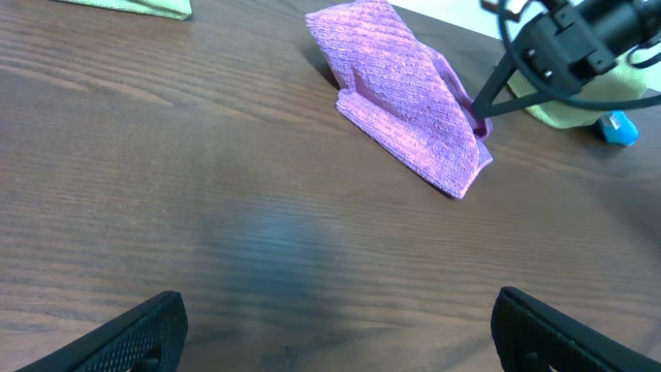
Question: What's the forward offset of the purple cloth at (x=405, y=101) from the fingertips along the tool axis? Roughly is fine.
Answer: 0.25 m

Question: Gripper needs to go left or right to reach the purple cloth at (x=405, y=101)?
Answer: right

